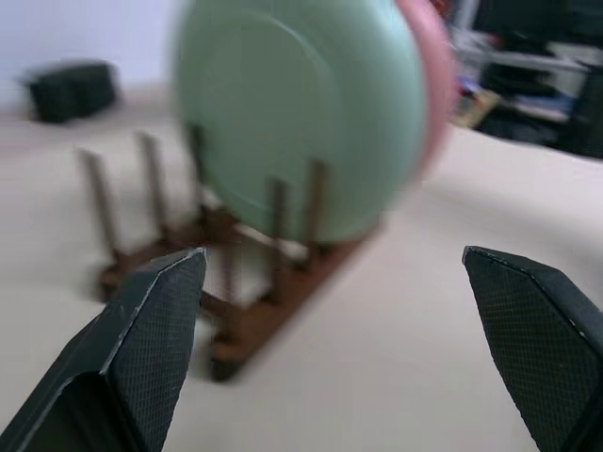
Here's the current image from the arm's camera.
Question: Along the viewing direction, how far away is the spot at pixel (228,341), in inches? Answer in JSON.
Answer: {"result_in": 7.4}

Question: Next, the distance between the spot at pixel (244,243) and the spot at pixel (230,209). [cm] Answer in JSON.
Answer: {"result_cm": 3.6}

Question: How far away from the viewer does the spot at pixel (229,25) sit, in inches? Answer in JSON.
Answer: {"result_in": 8.1}

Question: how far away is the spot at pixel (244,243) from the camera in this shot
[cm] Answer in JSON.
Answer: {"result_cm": 30.1}

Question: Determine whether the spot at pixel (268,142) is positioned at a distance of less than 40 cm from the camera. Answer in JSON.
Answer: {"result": true}

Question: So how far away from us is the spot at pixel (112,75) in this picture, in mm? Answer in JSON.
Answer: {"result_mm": 549}

